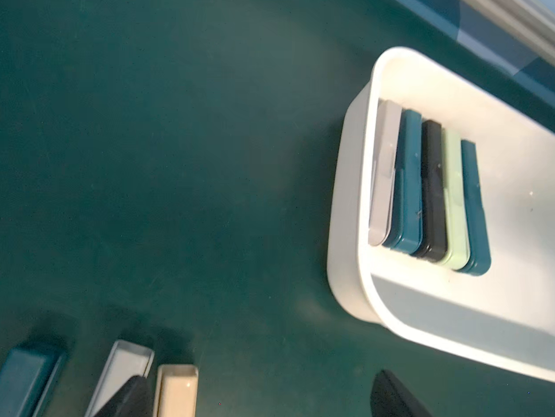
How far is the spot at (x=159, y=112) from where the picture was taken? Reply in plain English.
Approximately 24.3 centimeters.
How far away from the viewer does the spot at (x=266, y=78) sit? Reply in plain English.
I'd estimate 29.5 centimeters.
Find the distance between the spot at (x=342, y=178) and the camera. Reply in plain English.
Close to 26.2 centimeters.
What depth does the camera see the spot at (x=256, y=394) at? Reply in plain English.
The spot at (x=256, y=394) sits about 22.8 centimeters away.
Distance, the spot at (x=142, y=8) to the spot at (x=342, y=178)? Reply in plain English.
23.1 centimeters
